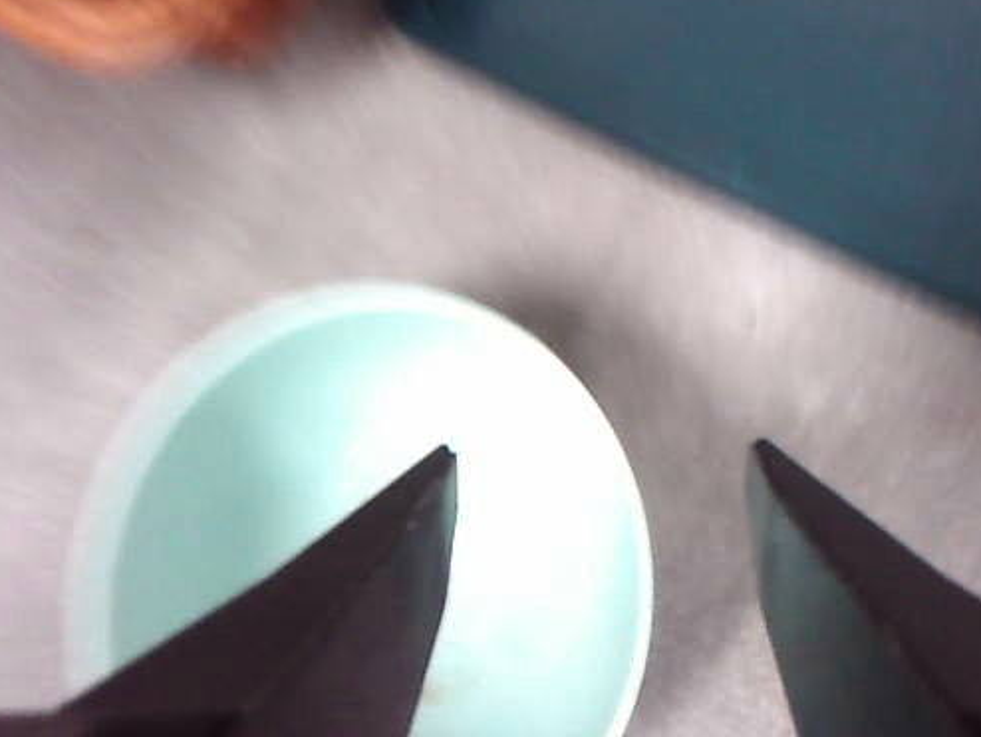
Measure the sideways offset of the bowl at (x=300, y=408) from the jaws. Report lengths in millimeters. left by 76
Along the approach vector, what's the offset from the TCP to the bowl at (x=300, y=408), in millimeters? Just the number. 93
